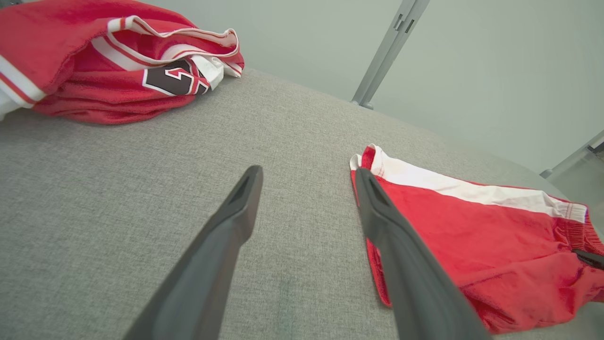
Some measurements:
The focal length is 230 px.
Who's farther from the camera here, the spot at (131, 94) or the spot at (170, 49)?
The spot at (170, 49) is further.
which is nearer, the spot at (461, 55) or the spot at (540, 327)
It's the spot at (540, 327).
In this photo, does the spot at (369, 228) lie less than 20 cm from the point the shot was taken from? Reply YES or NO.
YES
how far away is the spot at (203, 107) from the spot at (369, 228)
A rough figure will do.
That's roughly 22 cm.
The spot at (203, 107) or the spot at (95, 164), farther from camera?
I'd go with the spot at (203, 107).
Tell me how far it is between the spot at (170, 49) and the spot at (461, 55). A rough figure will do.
I'd say 73 cm.
